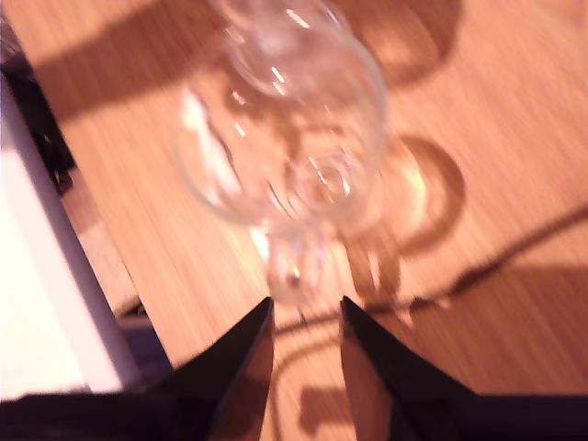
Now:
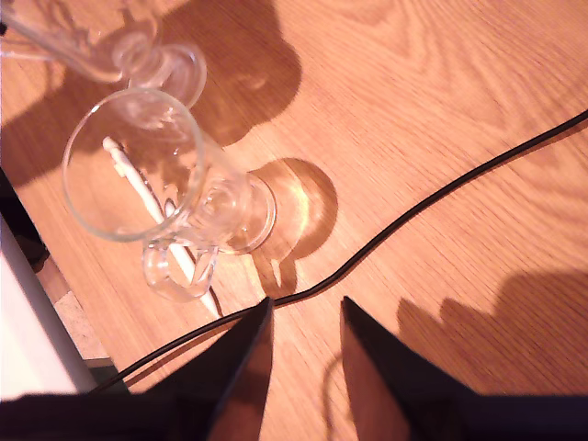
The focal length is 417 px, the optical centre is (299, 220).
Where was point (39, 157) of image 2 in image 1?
[95, 92]
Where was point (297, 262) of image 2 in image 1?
[402, 262]
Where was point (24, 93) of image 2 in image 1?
[83, 16]
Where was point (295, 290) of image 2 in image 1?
[397, 297]
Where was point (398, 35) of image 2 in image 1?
[566, 2]
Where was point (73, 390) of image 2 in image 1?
[110, 373]
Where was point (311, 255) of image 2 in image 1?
[422, 256]
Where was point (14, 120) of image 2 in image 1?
[68, 44]
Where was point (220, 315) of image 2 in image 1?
[300, 313]
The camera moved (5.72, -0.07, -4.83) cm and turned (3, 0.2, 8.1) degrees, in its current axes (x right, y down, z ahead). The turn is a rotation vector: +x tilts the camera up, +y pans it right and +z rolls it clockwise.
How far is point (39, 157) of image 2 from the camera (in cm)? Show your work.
Same point in image 1: (95, 92)
Lens distortion: small
Corrected for the turn = (95, 92) rotated by (-3, -0.2, -8.1) degrees = (81, 145)
Disparity in x = 81 − 39 = 42 px
Pixels from centre = 81 − 299 = -218 px
Depth = (focal length × move right − pixels from centre × move ahead) / disparity = (417 × 5.72 − (-218) × (-4.83)) / 42 = (2385.24 − 1052.94) / 42 = 1332.3 / 42 = 31.7 cm
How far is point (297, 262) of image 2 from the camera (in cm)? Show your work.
Same point in image 1: (402, 262)
Lens distortion: small
Corrected for the turn = (402, 262) rotated by (-3, -0.2, -8.1) degrees = (408, 269)
Disparity in x = 408 − 297 = 111 px
Pixels from centre = 408 − 299 = 109 px
Depth = (focal length × move right − pixels from centre × move ahead) / disparity = (417 × 5.72 − 109 × (-4.83)) / 111 = (2385.24 − (-526.47)) / 111 = 2911.71 / 111 = 26.2 cm
